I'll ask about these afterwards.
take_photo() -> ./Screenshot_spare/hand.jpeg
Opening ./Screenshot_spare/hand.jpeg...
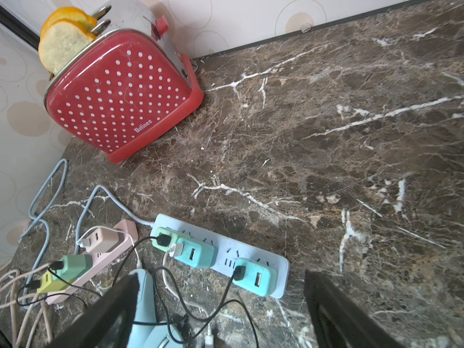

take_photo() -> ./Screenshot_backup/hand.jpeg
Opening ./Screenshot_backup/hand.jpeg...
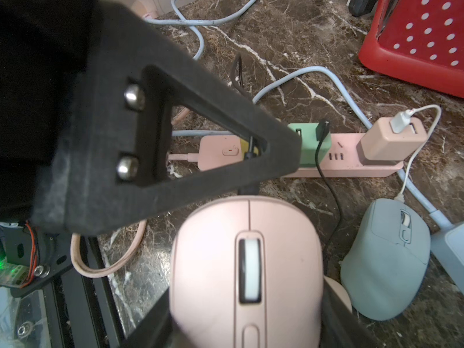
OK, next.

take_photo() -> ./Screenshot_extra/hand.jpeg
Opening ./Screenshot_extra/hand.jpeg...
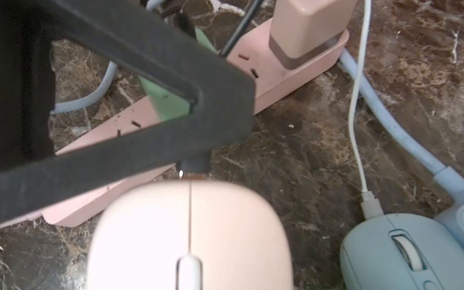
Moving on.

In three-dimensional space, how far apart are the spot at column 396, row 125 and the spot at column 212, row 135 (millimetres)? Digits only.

165

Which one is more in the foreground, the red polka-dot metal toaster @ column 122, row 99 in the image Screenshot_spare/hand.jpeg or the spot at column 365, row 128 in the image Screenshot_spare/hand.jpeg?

spot at column 365, row 128 in the image Screenshot_spare/hand.jpeg

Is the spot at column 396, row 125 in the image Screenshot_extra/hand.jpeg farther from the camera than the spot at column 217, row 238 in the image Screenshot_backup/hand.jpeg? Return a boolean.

True

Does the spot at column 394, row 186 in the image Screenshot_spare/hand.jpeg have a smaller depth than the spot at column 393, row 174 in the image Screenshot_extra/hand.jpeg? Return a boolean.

False

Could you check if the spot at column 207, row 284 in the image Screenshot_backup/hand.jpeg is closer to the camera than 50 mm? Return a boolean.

False

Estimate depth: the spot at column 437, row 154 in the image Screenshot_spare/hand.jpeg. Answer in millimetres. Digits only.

246

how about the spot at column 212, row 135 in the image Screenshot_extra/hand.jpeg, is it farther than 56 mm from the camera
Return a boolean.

True

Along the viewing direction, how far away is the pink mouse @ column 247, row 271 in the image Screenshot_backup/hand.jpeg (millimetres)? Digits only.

66

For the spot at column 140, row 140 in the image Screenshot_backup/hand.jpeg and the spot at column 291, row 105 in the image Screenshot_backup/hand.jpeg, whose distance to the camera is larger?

spot at column 291, row 105 in the image Screenshot_backup/hand.jpeg

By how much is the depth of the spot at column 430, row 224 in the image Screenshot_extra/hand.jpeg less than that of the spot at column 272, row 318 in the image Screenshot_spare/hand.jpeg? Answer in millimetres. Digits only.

79

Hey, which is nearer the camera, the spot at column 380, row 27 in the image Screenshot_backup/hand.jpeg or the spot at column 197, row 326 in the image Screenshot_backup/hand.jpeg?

spot at column 197, row 326 in the image Screenshot_backup/hand.jpeg

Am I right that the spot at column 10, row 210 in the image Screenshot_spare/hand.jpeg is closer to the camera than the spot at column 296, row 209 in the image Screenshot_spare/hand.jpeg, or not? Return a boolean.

False

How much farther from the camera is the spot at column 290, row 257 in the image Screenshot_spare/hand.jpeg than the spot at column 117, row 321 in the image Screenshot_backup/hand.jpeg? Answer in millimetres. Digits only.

59

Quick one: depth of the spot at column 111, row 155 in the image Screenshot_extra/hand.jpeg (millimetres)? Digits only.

65

